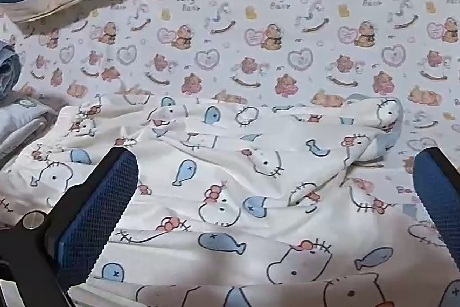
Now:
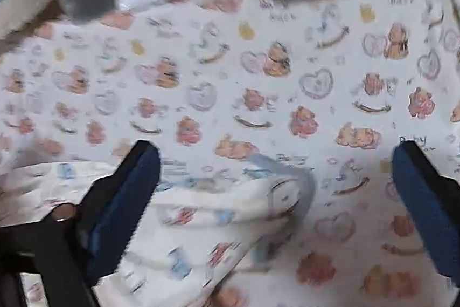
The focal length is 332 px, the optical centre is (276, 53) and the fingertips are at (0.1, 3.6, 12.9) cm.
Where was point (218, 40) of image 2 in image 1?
[322, 14]
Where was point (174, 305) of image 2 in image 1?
[317, 179]
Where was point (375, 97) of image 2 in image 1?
[436, 69]
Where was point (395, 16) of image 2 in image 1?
[449, 12]
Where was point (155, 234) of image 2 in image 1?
[287, 131]
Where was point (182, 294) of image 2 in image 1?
[324, 169]
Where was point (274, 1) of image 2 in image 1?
out of view
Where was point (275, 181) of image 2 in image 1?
[381, 100]
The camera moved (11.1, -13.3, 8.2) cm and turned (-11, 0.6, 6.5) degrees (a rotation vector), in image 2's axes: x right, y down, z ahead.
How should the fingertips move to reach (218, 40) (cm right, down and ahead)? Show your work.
Match in image 1: (322, 14)
Lens distortion: small
Without the rotation = (322, 14) rotated by (11, -0.6, -6.5) degrees = (312, -58)
Parallax in y = -58 - 40 = -98 px
Pixels from centre = -58 - 53 = -111 px
Depth = (focal length * move down - pixels from centre * move ahead) / parallax = (332 * (-13.3) - (-111) * 8.2) / (-98) = (-4415.6 - (-910.2)) / (-98) = -3505.4 / (-98) = 35.8 cm
Right of the camera = (x - centre x) * depth / focal length = (218 - 276) * 35.8 / 332 = -6.3 cm
Down from the camera = (y - centre y) * depth / focal length = (40 - 53) * 35.8 / 332 = -1.4 cm
Offset = (right, down, depth) - fingertips = (-6.3, -1.4, 35.8) - (0.1, 3.6, 12.9) = (-6.4, -5.0, 22.9) cm
Between the fingers? no
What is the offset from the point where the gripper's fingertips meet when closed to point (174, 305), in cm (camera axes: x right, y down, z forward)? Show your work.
Match in image 1: (317, 179)
Lens distortion: too large to triangulate
Depth ~ 17.7 cm
Right of the camera ~ -7.2 cm
Down from the camera ~ 17.8 cm
Offset = (right, down, depth) - fingertips = (-7.2, 17.8, 17.7) - (0.1, 3.6, 12.9) = (-7.3, 14.2, 4.8) cm
Between the fingers? no
